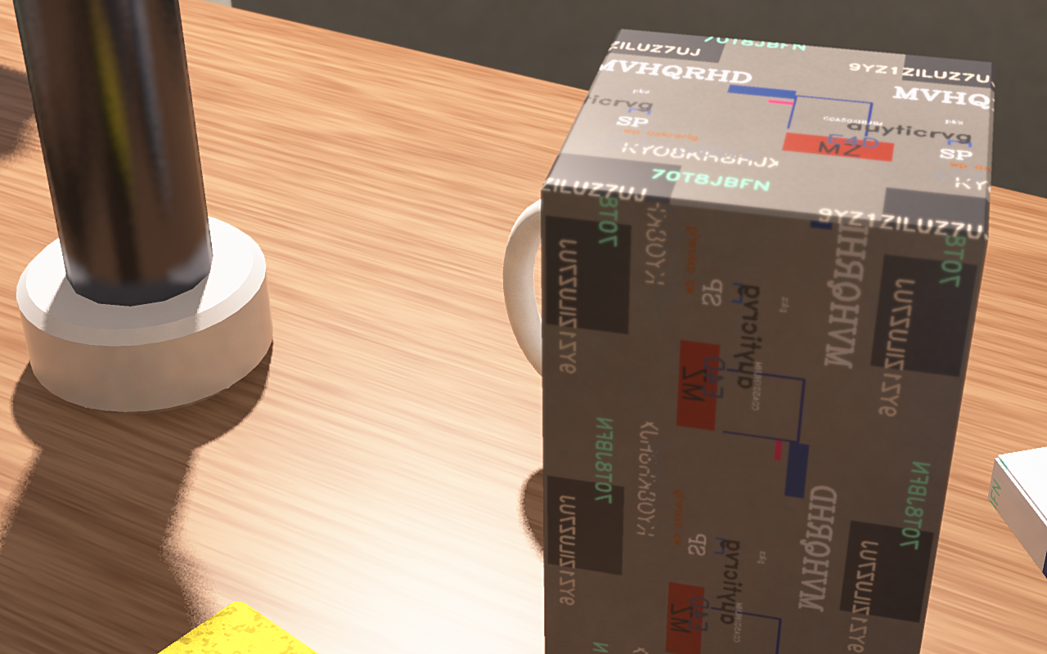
Estimate the distance between the camera and point 397,158.
=> roughly 28.5 in
Where along the depth axis is point 129,132, counting from the camera?
=> roughly 20.9 in
Which is closer to where the photo was taken from, point 139,165 or point 929,475?
=> point 929,475
Measure the straight-line distance from point 929,475 to point 871,624.
=> roughly 1.4 in
So is point 871,624 further from the camera than 6 in, would you say? Answer yes or no.
=> yes
